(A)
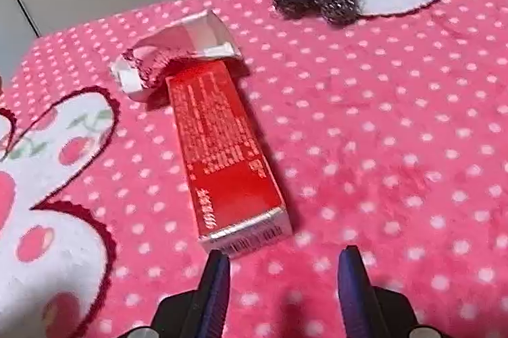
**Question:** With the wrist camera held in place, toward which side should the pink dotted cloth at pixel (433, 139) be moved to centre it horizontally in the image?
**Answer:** Left

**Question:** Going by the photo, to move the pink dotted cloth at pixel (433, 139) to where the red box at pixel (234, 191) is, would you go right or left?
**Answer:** Left

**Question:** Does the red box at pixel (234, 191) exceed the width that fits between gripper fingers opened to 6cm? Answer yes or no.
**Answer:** No

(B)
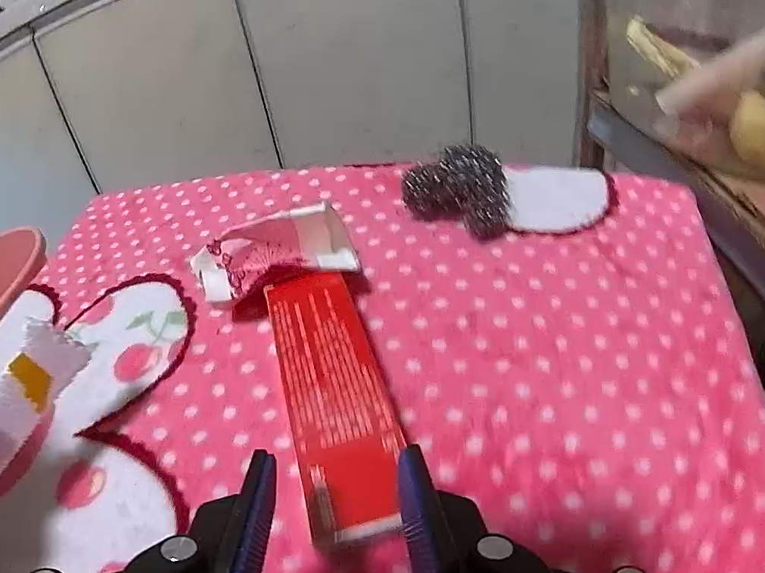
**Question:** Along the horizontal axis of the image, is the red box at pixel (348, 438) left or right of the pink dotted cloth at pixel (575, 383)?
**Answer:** Left

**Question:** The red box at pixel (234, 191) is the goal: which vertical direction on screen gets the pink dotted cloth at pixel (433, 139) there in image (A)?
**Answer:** Down

